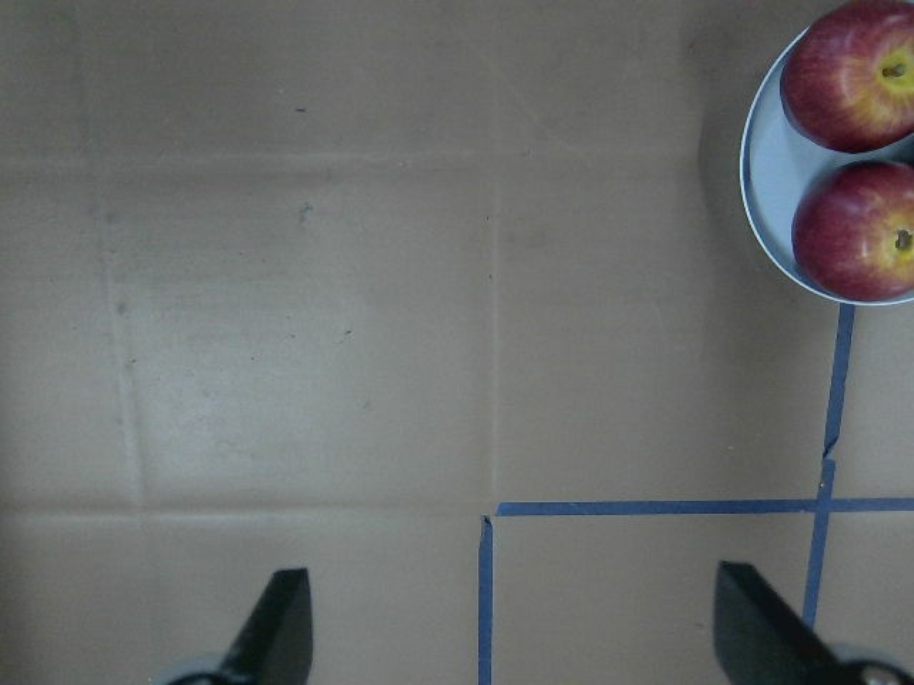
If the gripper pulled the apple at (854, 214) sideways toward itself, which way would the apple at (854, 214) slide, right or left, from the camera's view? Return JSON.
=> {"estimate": "left"}
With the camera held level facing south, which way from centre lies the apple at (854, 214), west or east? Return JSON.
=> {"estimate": "west"}
